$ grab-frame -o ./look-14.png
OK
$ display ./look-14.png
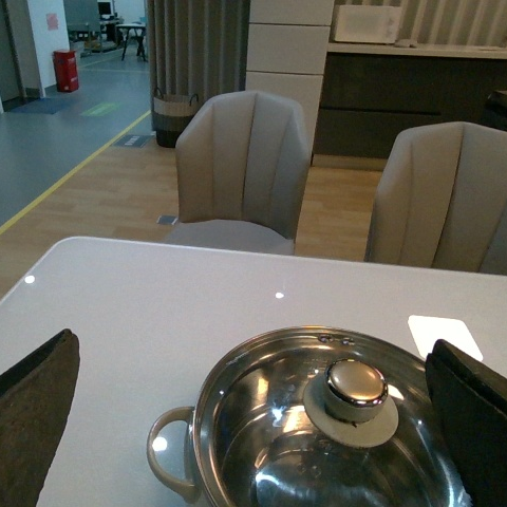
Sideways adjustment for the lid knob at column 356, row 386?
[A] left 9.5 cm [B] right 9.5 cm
[B]
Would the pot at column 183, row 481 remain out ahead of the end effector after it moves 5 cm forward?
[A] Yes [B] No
[A]
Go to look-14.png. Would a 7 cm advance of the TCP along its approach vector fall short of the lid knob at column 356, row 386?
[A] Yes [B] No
[A]
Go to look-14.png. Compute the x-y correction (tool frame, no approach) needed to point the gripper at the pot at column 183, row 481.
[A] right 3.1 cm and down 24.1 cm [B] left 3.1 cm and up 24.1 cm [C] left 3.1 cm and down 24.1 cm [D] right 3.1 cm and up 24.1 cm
[C]
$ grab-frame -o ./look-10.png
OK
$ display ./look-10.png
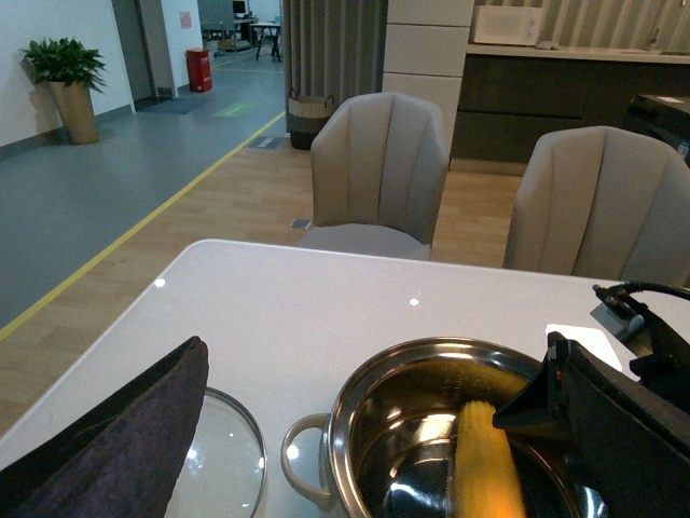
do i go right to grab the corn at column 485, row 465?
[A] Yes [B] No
[A]
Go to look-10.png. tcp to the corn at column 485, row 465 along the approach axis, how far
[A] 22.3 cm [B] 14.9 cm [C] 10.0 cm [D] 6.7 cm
[B]
